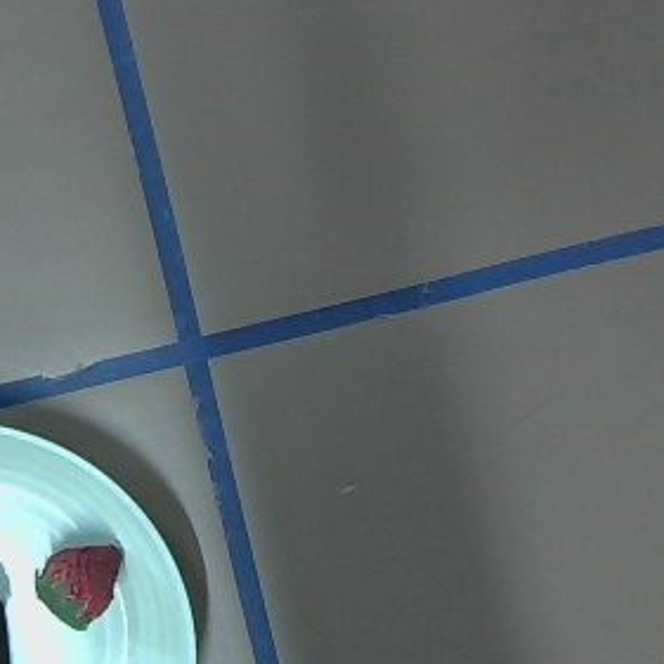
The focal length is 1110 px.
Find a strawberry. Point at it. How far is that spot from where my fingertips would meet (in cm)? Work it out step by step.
Where the fingertips would meet: pixel (339, 630), depth ~ 15.9 cm
Strawberry: pixel (76, 584), depth ~ 44.0 cm
Forward = object depth - fingertip depth = 44.0 - 15.9 = 28.1 cm
Right of the fingertips ~ -8.4 cm
Down from the fingertips ~ 5.0 cm
Straight-line distance = sqrt(forward**2 + right**2 + down**2) = sqrt(28.1**2 + (-8.4)**2 + 5.0**2) = 29.8 cm
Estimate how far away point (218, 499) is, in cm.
46.9
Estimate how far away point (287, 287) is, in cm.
45.8
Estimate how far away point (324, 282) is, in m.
0.458
